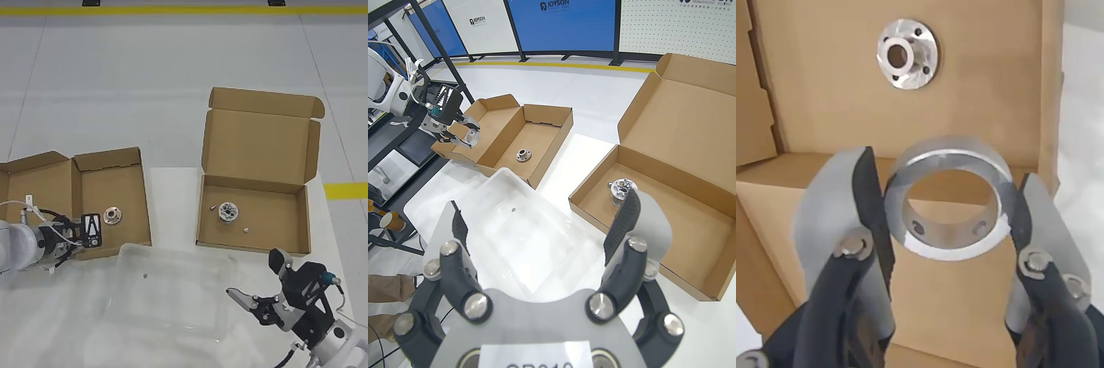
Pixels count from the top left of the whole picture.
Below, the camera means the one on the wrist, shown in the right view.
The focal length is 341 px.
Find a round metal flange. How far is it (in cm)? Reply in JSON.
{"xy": [906, 54], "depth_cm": 28.5}
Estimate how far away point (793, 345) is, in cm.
8.1
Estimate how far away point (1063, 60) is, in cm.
24.1
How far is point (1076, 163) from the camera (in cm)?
26.6
